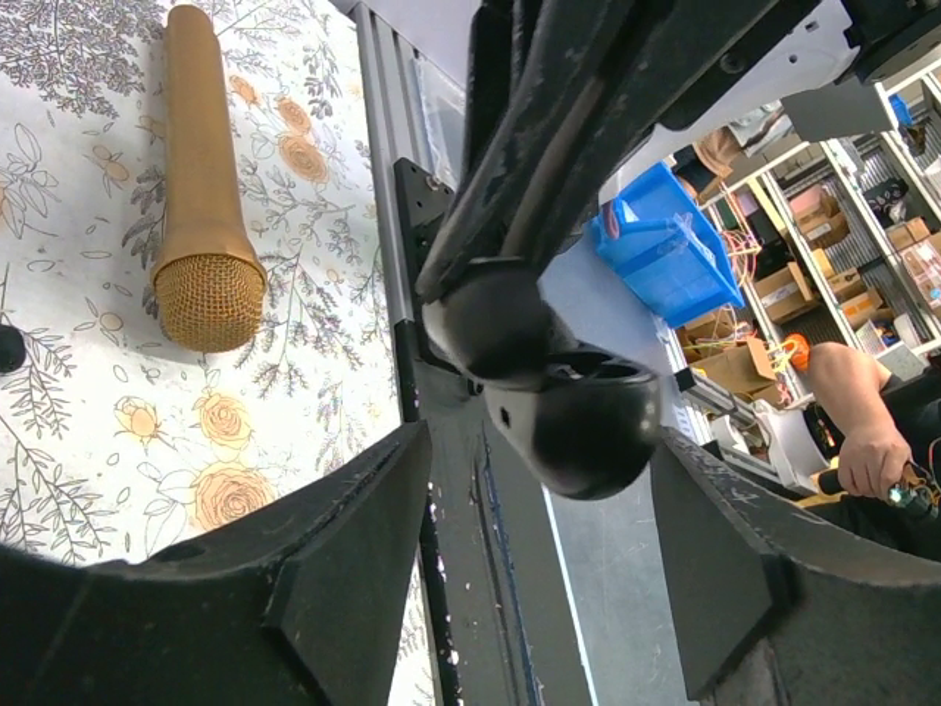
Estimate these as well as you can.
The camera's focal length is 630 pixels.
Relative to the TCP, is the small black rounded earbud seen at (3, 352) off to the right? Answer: No
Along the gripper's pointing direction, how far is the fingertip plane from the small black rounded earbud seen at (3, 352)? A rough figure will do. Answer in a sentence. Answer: Moving straight along its axis, the tool tip reaches the level of the small black rounded earbud seen at (3, 352) after 7 cm.
